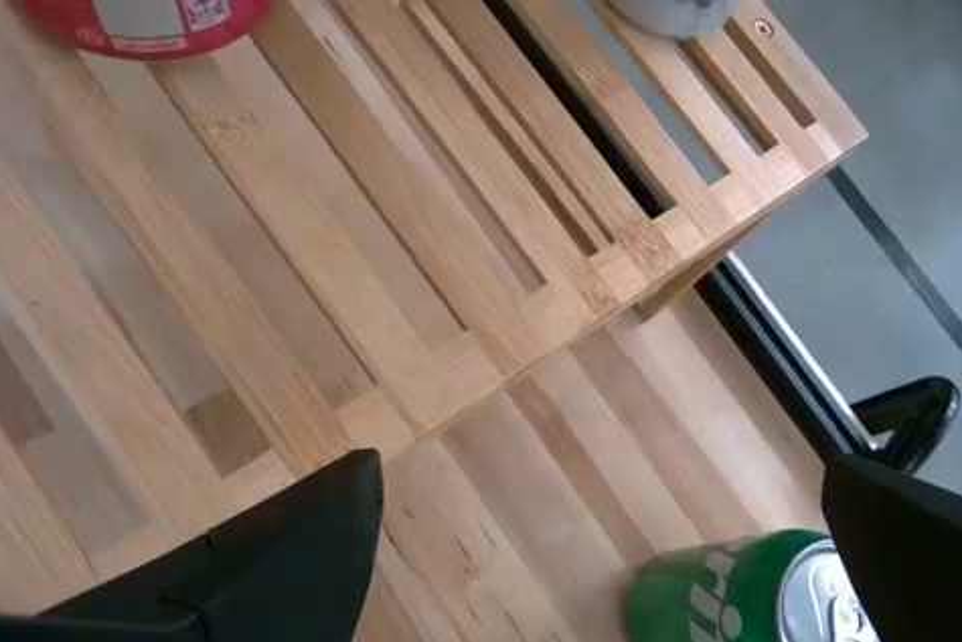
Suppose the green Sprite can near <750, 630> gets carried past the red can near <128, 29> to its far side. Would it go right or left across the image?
left
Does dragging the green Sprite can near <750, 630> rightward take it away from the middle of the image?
yes
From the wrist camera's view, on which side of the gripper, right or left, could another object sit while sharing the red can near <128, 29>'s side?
left
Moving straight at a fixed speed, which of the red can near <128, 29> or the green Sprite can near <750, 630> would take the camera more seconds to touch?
the green Sprite can
